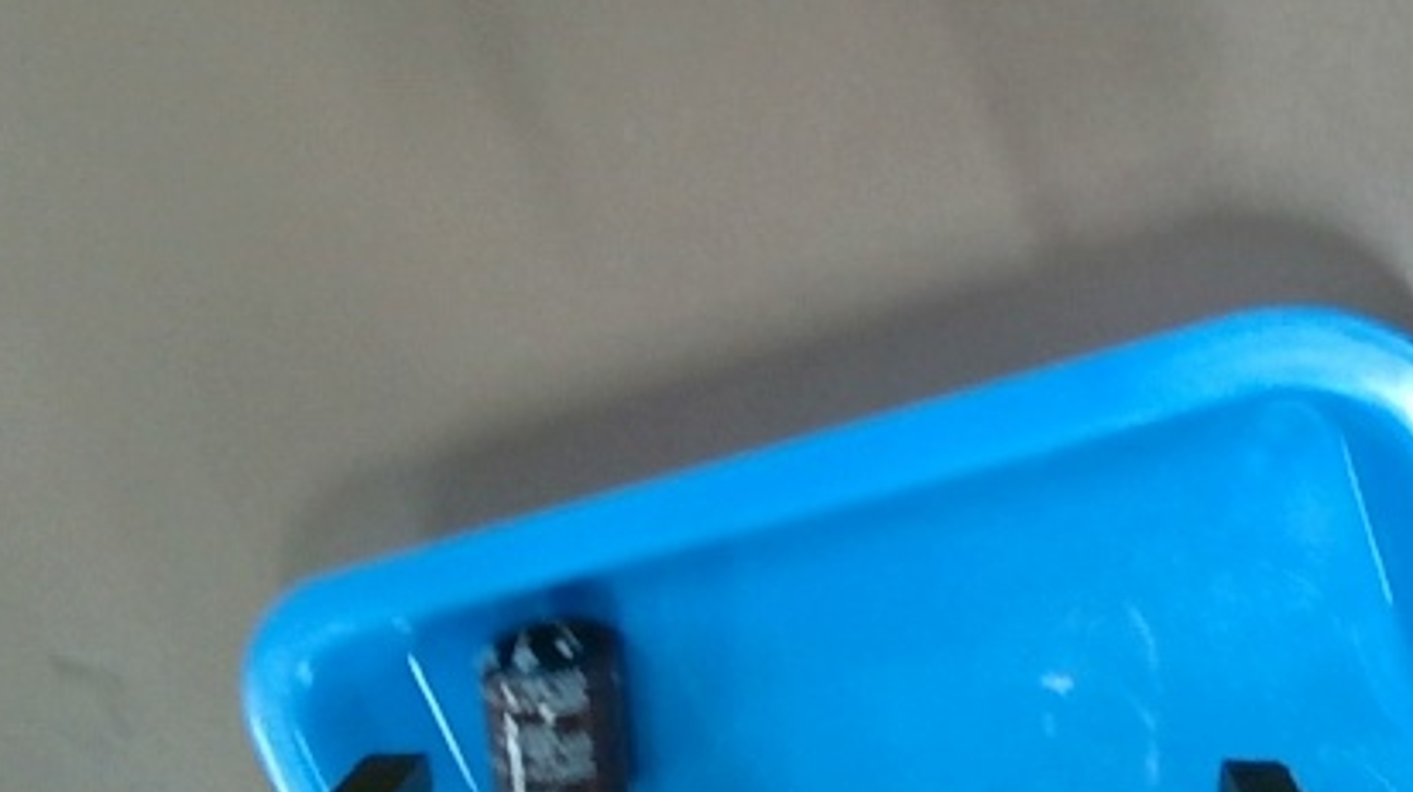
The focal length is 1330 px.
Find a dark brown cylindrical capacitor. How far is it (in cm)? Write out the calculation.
Pixel: (550, 677)
Edges: (491, 749), (624, 737)
Apparent size = sqrt((624 - 491)**2 + (749 - 737)**2) = 134 px
Actual size ~ 2.7 cm
Depth = focal length * actual size / apparent size = 1330 * 2.7 / 134 = 26.8 cm
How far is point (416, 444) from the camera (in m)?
0.297
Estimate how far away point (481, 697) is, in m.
0.281
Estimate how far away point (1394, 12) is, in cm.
23.4
